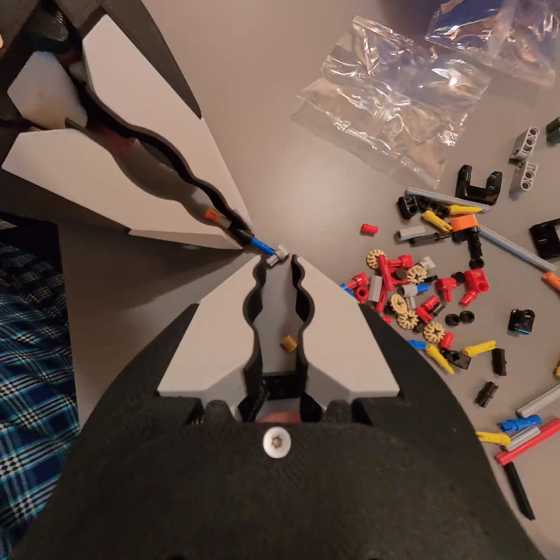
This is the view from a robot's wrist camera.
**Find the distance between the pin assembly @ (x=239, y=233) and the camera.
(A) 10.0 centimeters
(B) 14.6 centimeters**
B

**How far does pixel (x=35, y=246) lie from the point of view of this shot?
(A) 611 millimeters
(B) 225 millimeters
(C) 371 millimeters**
B

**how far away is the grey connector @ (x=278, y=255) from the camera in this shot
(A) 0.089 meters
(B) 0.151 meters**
B

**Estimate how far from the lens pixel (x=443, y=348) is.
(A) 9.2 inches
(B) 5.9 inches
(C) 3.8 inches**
B

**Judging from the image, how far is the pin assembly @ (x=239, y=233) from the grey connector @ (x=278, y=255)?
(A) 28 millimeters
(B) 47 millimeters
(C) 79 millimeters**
A

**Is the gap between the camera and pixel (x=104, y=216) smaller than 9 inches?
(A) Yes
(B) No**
A

